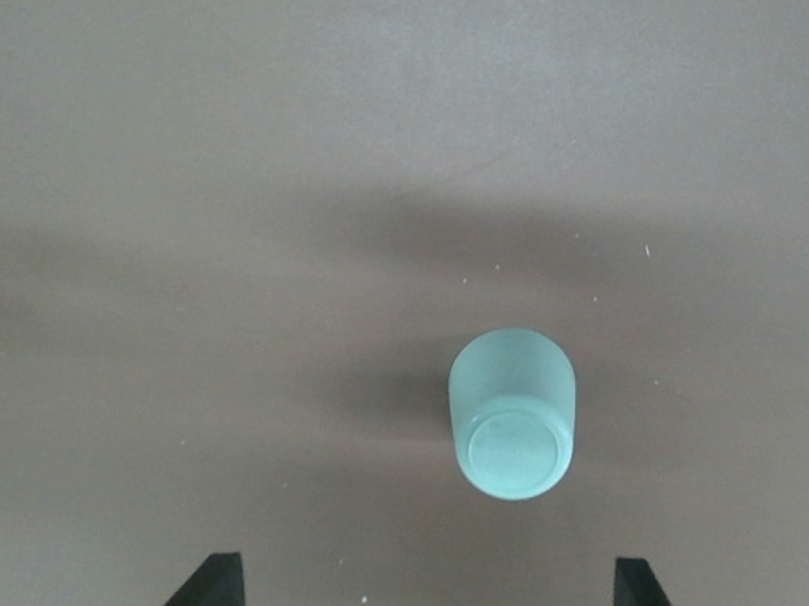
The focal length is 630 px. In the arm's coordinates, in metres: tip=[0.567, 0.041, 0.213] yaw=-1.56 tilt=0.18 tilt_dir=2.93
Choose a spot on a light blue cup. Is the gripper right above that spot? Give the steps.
Light blue cup: at (510, 385)
Going straight down, the gripper lands at: (468, 340)
Gap right in the image ≈ 0.023 m
Gap up in the image ≈ -0.004 m
Image right, in the arm's axes = (cos(yaw), sin(yaw)) = (cos(-1.56), sin(-1.56)) = (0.011, -1.000)
Image up, in the arm's axes = (-sin(yaw), cos(yaw)) = (1.000, 0.011)
Move = gap right × image right + gap up × image up = 0.023 × (0.011, -1.000) + (-0.004) × (1.000, 0.011) = (-0.004, -0.023) m
New position = tip + move = (0.567, 0.041) + (-0.004, -0.023) = (0.563, 0.018) m
Distance to move = √((-0.004)² + (-0.023)²) = 0.023 m
Lined up (within 0.02 m)? 0.023 ≥ 0.02, so no
